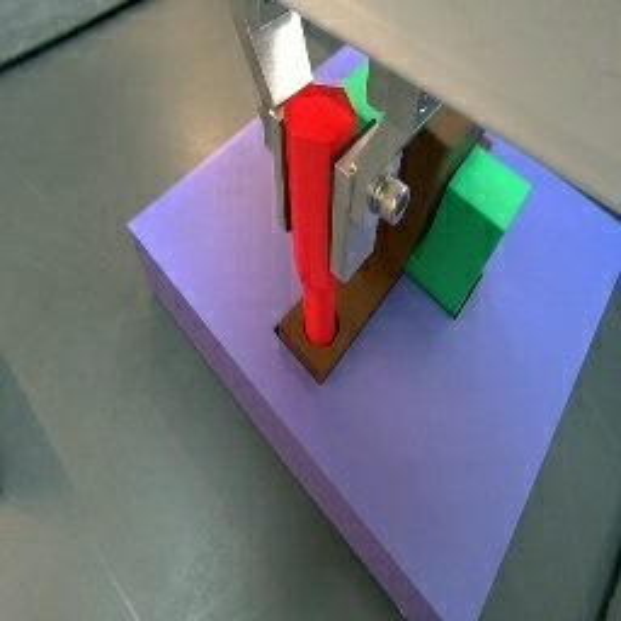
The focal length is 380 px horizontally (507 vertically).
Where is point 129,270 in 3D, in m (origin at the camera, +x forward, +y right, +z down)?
(0.272, -0.126, -0.022)

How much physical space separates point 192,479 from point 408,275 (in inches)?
6.09

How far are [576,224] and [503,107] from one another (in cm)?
23.6

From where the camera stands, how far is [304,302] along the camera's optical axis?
0.185m

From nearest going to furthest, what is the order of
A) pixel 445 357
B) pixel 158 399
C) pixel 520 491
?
pixel 520 491, pixel 445 357, pixel 158 399

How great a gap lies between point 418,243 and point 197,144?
21.5 cm

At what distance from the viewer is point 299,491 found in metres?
0.223

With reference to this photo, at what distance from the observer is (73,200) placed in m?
0.293

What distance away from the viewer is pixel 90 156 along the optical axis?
312mm

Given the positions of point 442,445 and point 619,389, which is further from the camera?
point 619,389

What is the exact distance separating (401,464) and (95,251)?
0.782 feet

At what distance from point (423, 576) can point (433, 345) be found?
0.281 ft

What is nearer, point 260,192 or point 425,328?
point 425,328

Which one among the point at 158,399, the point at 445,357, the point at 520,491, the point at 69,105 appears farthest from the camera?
the point at 69,105

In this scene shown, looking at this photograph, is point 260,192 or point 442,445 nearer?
point 442,445

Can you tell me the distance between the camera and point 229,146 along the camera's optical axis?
25.2 cm

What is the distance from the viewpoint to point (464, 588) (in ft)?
0.524

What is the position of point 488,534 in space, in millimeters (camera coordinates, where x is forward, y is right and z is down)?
(169, 83, 76)

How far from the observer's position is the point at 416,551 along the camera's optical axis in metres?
0.164

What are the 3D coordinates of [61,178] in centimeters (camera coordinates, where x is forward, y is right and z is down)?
(30.0, -19.4, -7.9)

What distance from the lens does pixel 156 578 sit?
20.0 cm

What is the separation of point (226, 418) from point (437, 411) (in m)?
0.125

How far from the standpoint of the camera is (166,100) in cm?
34.5
